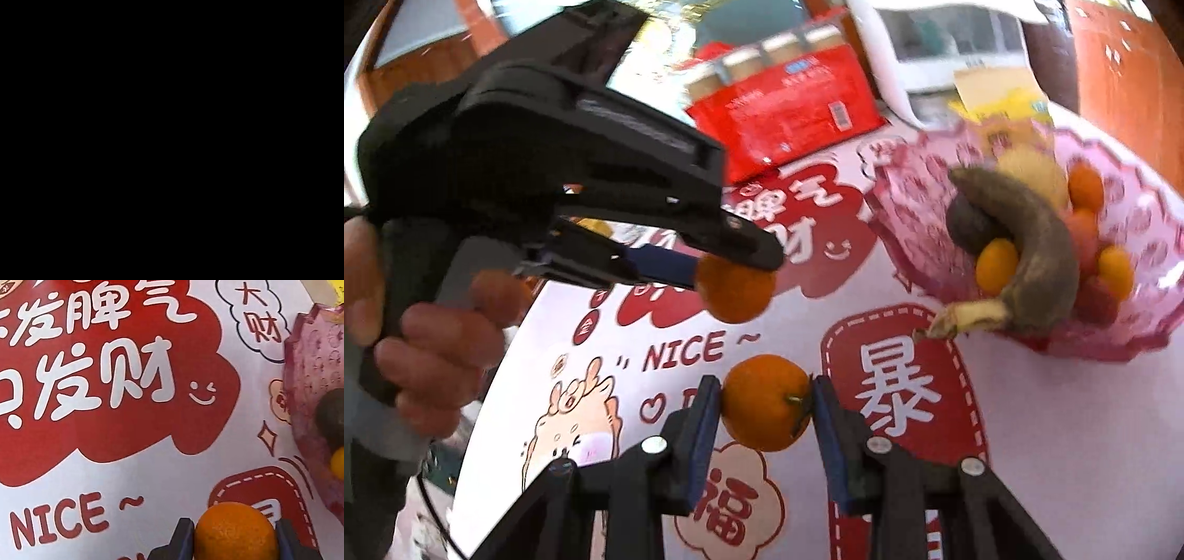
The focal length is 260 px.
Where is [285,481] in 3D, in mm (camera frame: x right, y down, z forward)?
(105, 57, 224)

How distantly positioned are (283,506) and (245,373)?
0.139 meters

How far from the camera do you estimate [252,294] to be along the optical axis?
30.7 cm

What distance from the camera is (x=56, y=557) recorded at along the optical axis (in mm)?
181

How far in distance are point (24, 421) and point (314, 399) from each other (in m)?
0.286

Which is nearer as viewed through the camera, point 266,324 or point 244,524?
point 244,524

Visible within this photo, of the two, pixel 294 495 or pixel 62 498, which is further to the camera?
pixel 294 495

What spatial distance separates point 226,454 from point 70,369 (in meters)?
0.170

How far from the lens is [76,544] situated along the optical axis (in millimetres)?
187

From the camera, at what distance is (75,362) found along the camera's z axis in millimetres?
243

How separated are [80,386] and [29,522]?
0.419 feet

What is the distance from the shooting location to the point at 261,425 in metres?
0.241

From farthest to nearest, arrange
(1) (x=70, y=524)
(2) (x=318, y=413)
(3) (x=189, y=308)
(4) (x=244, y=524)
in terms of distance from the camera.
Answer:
(3) (x=189, y=308)
(2) (x=318, y=413)
(1) (x=70, y=524)
(4) (x=244, y=524)

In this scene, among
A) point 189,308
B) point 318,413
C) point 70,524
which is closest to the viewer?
point 70,524

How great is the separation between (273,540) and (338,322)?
260 millimetres

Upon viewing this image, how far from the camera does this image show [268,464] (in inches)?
8.96

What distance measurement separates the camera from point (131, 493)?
0.206 meters

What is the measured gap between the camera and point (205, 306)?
28.7cm

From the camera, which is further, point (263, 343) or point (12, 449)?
point (263, 343)

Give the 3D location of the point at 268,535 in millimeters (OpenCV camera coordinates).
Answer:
(38, 47, 94)

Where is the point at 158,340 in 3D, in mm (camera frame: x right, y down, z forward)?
(-16, -81, 261)

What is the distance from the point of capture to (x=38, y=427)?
0.217 m

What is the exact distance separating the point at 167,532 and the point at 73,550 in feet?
0.268
